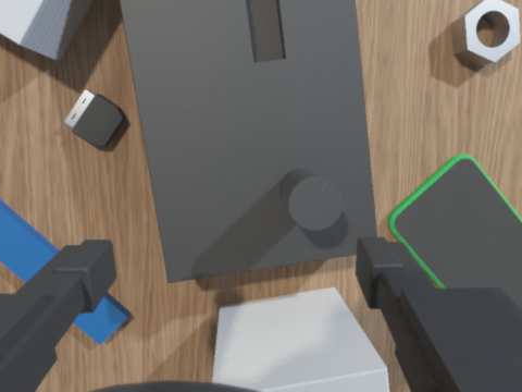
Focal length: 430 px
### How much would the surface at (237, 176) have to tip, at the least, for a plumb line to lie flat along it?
90 deg

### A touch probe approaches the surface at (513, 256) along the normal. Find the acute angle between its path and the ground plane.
90 deg

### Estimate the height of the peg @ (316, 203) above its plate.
4.3 centimetres

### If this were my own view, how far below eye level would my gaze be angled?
81 deg

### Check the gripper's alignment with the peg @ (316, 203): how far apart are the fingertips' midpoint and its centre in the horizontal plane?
3.4 centimetres

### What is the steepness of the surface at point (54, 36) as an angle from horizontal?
90 deg

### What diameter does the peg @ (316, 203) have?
2.3 centimetres

